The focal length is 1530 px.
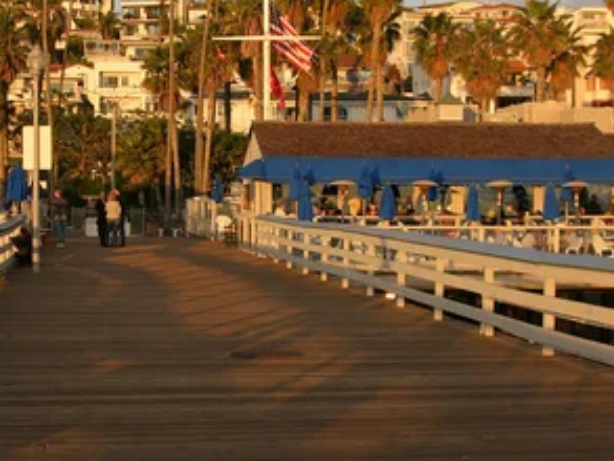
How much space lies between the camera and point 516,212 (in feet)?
169

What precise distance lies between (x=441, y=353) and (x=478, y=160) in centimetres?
3110

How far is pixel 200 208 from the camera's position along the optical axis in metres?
59.8

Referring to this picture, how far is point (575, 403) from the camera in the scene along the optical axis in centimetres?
1083

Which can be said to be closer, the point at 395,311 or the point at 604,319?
the point at 604,319

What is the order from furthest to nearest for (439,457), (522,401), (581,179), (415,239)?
(581,179)
(415,239)
(522,401)
(439,457)

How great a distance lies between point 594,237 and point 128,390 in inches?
975

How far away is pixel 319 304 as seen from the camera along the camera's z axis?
20280 mm

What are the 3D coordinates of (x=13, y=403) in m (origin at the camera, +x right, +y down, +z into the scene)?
(-2.03, 1.20, 10.58)

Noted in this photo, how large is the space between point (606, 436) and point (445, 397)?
203 cm

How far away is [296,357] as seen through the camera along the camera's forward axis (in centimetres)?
1383

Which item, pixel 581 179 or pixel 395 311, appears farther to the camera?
pixel 581 179

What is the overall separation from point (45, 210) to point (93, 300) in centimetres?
3692

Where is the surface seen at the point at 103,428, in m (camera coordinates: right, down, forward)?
(-1.26, 1.23, 9.50)

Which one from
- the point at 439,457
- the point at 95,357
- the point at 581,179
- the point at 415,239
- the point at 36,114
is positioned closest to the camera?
the point at 439,457

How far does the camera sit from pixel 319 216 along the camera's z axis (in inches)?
1681

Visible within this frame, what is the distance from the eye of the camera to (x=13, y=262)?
3159 centimetres

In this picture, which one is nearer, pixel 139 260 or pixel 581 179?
pixel 139 260

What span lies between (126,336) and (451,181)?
2904 centimetres

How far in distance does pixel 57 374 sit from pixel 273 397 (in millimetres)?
2141

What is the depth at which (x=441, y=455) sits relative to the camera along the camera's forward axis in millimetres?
8680

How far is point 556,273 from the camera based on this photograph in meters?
13.9

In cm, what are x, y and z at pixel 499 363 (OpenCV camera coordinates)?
(166, 114, 1334)
